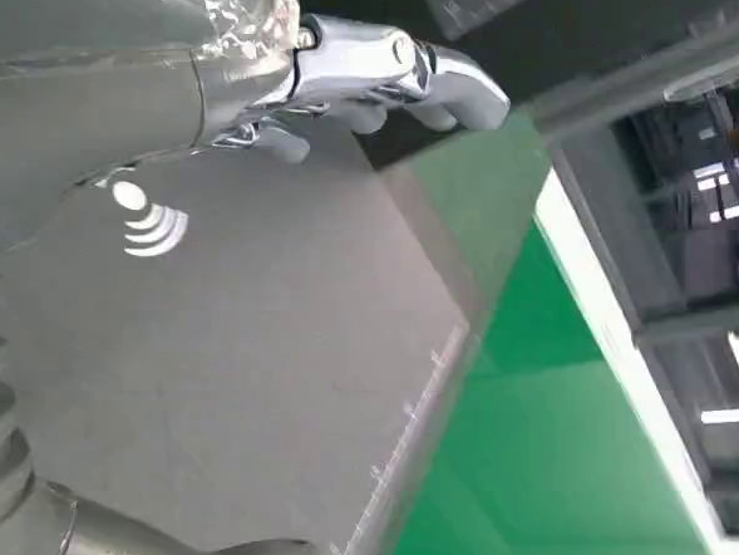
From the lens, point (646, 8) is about 24.2 centimeters away.
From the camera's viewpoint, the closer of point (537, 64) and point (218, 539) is point (218, 539).
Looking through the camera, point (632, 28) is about 24.9 centimeters away.
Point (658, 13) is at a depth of 24.0 centimeters.
